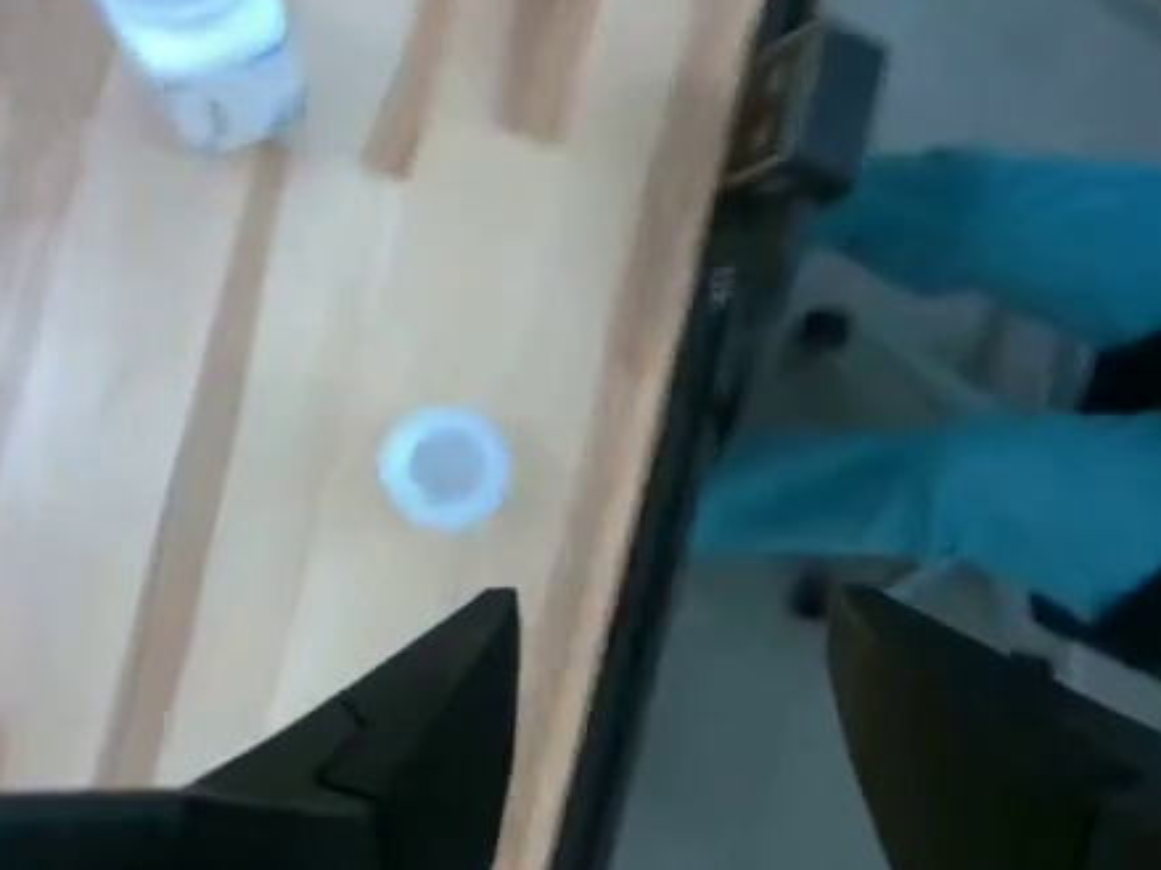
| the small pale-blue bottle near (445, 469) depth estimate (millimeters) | 271 |
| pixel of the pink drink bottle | can't see any pink drink bottle |
